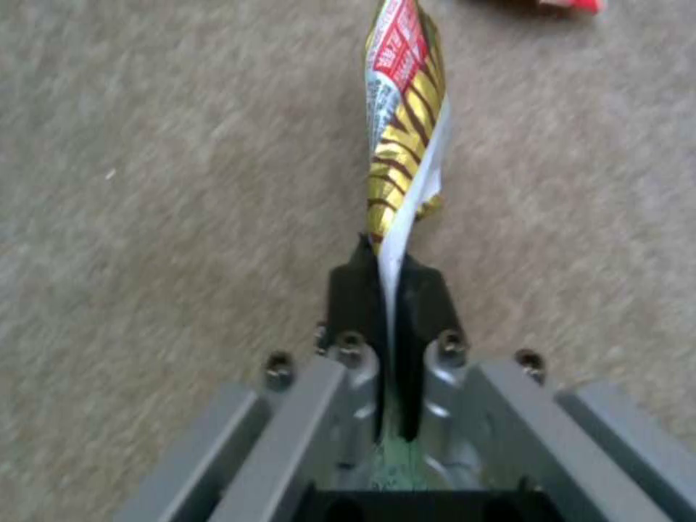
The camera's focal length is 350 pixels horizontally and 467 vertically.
the gold-and-brown striped snack wrapper @ (402,146) / the spot at pixel (320,202) distance = 4.0 centimetres
the spot at pixel (69,139) / the spot at pixel (425,383) distance = 14.4 centimetres
the spot at pixel (652,369) / the spot at pixel (574,163) distance = 7.9 centimetres
the spot at pixel (403,169) / the spot at pixel (173,391) distance = 9.5 centimetres
the spot at pixel (425,383)/the gold-and-brown striped snack wrapper @ (402,146) closer to camera = the spot at pixel (425,383)
range to the spot at pixel (69,139) = 13.1 centimetres
farther from camera (the spot at pixel (173,391) vs the spot at pixel (574,163)) = the spot at pixel (574,163)
nearer the camera, the spot at pixel (652,369) or the spot at pixel (403,169) = the spot at pixel (403,169)
